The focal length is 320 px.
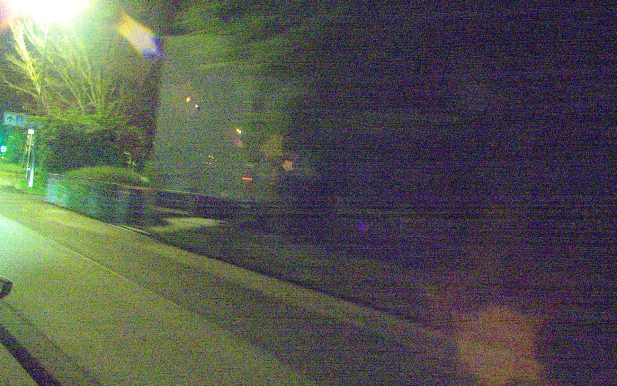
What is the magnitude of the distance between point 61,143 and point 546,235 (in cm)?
2285

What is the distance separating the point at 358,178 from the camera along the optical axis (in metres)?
12.2

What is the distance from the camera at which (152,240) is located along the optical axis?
694 cm

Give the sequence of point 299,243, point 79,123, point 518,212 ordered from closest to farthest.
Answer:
point 518,212 → point 299,243 → point 79,123

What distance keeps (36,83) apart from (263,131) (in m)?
22.4

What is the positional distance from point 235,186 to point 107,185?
4.80 m

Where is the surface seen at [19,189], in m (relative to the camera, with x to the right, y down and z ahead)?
(-14.26, -0.55, 15.54)

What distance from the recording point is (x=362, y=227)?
12076mm

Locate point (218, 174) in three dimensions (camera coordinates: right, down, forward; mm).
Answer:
(-3835, -1102, 13271)

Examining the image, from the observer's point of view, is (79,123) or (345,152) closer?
(345,152)

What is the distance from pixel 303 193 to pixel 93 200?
624 cm

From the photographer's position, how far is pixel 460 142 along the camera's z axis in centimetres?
719

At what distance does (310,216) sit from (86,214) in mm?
6976

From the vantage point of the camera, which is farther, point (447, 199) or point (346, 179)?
point (346, 179)

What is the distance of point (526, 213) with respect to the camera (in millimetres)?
5447

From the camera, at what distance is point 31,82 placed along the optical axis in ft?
66.7

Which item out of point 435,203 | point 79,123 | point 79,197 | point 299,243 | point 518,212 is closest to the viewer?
point 518,212

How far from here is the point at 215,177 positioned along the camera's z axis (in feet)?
43.6

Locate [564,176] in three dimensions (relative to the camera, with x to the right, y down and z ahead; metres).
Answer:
(5.36, -0.50, 6.69)

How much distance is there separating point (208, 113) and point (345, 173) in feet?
20.8

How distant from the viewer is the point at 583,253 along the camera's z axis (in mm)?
11440

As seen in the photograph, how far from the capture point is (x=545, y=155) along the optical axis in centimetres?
534

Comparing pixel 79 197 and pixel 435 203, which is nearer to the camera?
pixel 79 197
